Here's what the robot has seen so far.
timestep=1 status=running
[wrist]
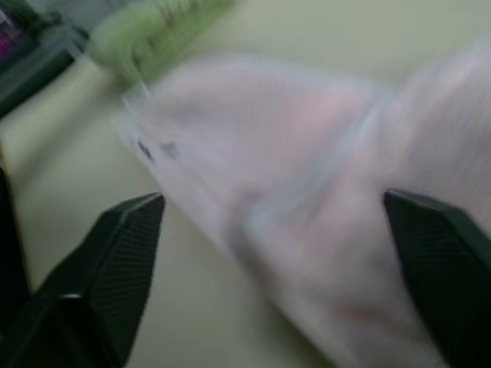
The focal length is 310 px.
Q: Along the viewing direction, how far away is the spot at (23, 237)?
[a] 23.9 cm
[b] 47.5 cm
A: [a]
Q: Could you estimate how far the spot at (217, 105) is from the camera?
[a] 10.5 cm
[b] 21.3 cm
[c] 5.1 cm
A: [b]
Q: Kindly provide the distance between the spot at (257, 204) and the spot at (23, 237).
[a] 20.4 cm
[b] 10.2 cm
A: [a]
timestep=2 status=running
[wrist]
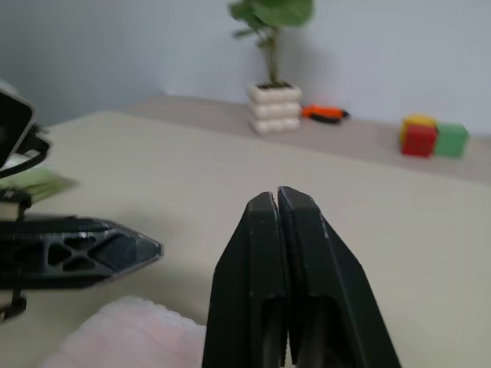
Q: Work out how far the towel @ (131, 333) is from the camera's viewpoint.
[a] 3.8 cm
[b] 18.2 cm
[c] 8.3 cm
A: [b]
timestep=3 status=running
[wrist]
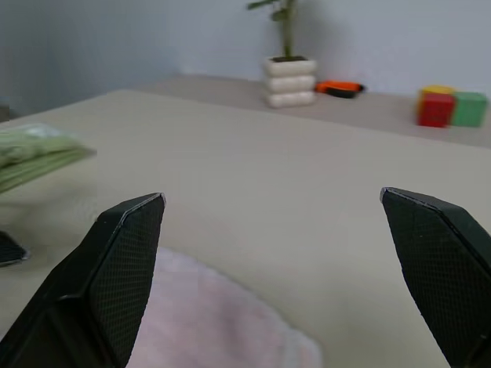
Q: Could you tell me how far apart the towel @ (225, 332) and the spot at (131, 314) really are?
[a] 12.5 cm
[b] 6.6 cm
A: [a]
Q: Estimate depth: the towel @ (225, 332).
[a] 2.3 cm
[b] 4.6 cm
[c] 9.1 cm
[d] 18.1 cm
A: [d]
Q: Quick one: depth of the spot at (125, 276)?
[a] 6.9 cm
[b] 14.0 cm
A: [a]
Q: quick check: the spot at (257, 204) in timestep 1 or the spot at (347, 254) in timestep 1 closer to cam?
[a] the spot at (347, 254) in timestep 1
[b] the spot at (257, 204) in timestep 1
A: [a]
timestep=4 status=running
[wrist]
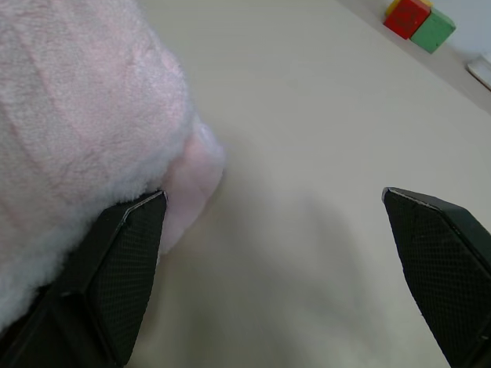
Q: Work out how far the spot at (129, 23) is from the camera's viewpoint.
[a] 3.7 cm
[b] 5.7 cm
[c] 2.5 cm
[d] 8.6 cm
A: [d]
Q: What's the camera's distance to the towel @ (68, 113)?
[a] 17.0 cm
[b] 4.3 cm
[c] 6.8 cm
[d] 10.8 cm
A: [c]
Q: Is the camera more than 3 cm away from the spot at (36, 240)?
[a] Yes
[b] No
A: [a]
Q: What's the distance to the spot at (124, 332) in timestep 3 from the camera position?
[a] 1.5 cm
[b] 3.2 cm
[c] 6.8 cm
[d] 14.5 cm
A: [c]
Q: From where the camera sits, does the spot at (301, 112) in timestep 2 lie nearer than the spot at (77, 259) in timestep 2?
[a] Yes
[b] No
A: [b]
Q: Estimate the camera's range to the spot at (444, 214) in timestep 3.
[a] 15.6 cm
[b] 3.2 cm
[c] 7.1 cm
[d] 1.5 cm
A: [c]
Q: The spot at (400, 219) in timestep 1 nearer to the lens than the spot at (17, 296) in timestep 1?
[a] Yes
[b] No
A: [a]
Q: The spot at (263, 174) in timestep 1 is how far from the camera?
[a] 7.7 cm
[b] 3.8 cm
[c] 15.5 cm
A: [c]
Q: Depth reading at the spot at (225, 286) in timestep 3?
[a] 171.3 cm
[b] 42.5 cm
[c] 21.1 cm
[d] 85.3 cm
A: [c]
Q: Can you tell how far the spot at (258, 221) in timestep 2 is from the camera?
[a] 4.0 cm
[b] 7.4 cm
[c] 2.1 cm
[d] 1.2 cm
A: [b]
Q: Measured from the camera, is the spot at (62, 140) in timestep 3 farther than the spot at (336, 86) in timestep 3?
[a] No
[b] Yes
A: [a]
